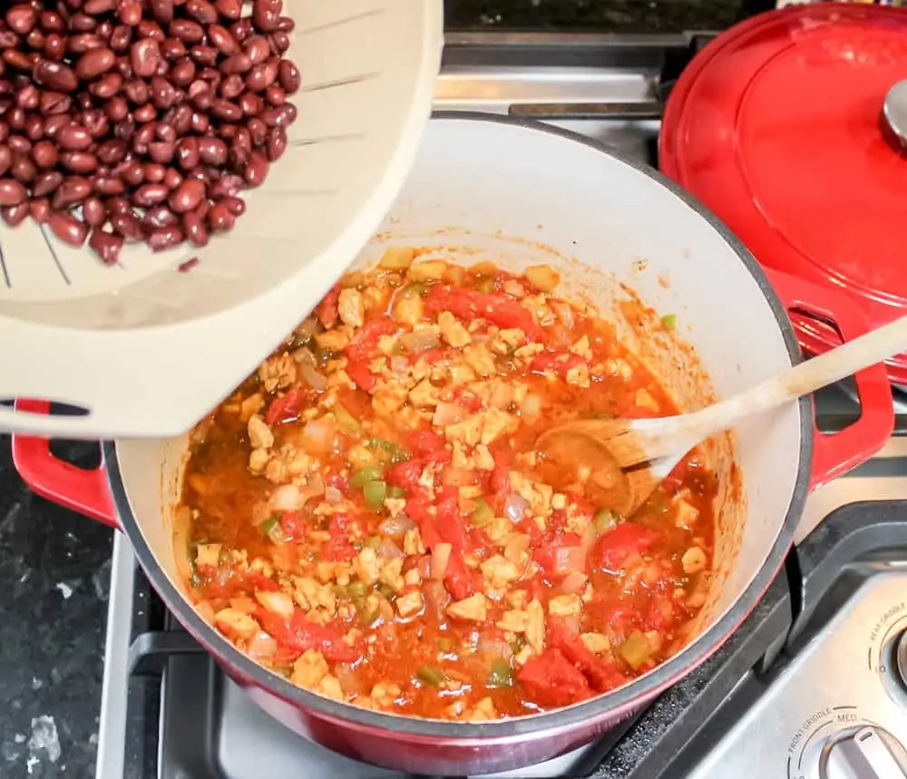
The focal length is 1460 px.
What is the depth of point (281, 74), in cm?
55.9
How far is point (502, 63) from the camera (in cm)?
75.8
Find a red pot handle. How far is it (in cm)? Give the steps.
Pixel: (866, 379)
Endpoints: (817, 285), (863, 461)
Span in pixels = sqrt((863 - 817)^2 + (461 - 285)^2) = 182 px
Physical span: about 7.1 cm
Depth = focal length * physical span / span in pixels = 1460 * 7.1 / 182 = 57.0 cm
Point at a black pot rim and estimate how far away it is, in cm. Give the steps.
Pixel: (533, 721)
Endpoints: (267, 688), (800, 356)
Span in pixels = sqrt((800 - 267)^2 + (688 - 356)^2) = 628 px
Physical span: about 21.6 cm
Depth = focal length * physical span / span in pixels = 1460 * 21.6 / 628 = 50.2 cm
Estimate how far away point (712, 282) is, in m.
0.641
